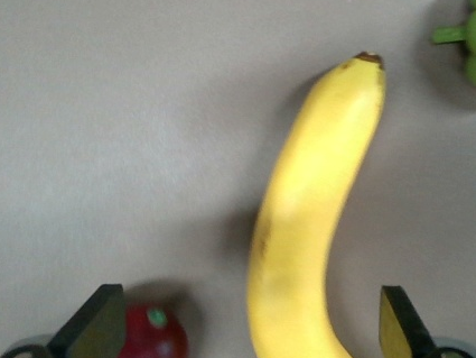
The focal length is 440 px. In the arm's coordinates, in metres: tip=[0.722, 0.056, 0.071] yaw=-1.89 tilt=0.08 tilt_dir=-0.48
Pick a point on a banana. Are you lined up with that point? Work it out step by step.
Banana: pixel (304, 241)
Where the gripper would land: (256, 279)
Error right in the picture ≈ 0.023 m
Error up in the picture ≈ 0.017 m
Picture right, in the arm's axes = (cos(yaw), sin(yaw)) = (cos(-1.89), sin(-1.89)) = (-0.314, -0.949)
Picture up, in the arm's axes = (-sin(yaw), cos(yaw)) = (0.949, -0.314)
Move = error right * picture right + error up * picture up = 0.023 * (-0.314, -0.949) + 0.017 * (0.949, -0.314) = (0.009, -0.027) m
Goal = tip + move = (0.722, 0.056) + (0.009, -0.027) = (0.731, 0.029) m
Length of the move = sqrt(0.009^2 + (-0.027)^2) = 0.028 m
Lined up (within 0.02 m)? 0.028 >= 0.02, so no
